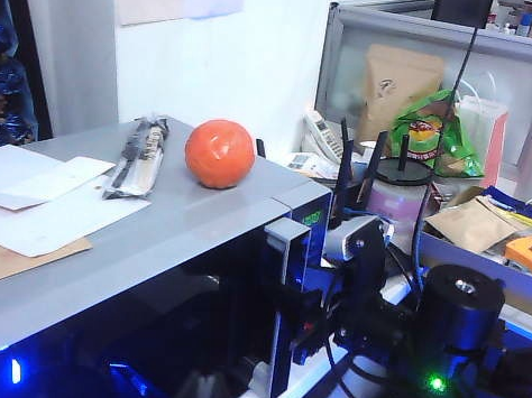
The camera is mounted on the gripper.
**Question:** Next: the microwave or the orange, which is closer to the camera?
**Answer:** the microwave

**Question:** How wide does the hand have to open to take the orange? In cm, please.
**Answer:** 7 cm

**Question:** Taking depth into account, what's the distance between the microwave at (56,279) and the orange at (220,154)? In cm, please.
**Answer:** 20 cm

